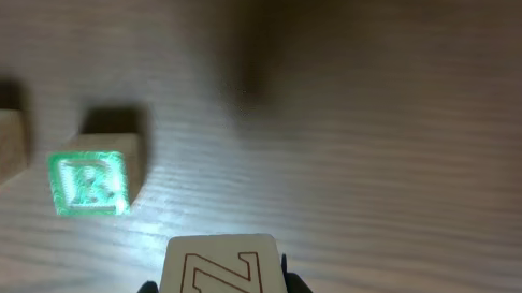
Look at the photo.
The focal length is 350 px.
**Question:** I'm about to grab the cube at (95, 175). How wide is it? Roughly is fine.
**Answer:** about 0.04m

